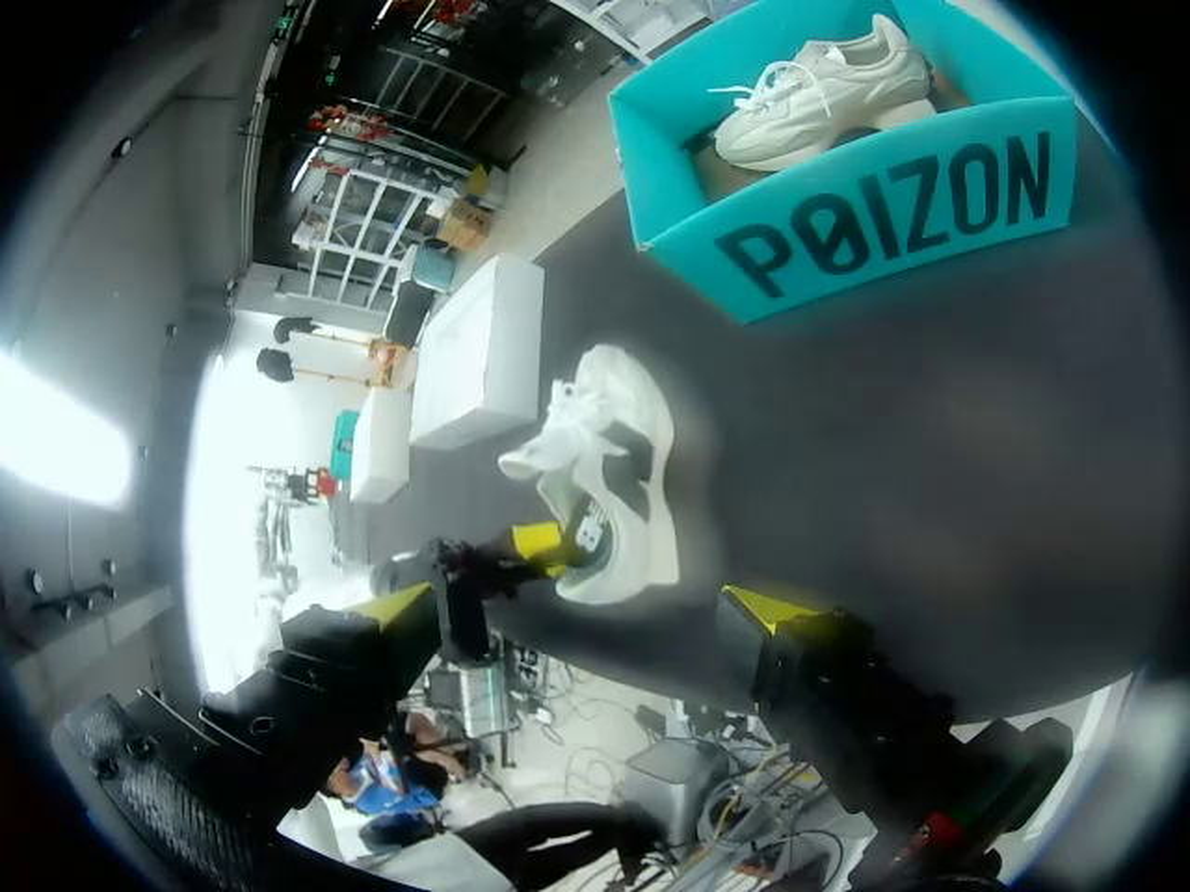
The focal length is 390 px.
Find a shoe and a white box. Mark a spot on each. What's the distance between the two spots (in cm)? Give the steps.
Shoe: at (597, 456), depth ≈ 37.4 cm
White box: at (480, 344), depth ≈ 59.2 cm
Offset in the image plane ≈ 24.6 cm
Depth offset = 59.2 − 37.4 = 21.8 cm
Distance = √(offset in the image plane² + depth offset²) = √(24.6² + 21.8²) = 32.9 cm
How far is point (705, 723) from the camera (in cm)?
89.5
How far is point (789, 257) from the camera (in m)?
0.248
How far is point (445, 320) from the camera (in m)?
0.757
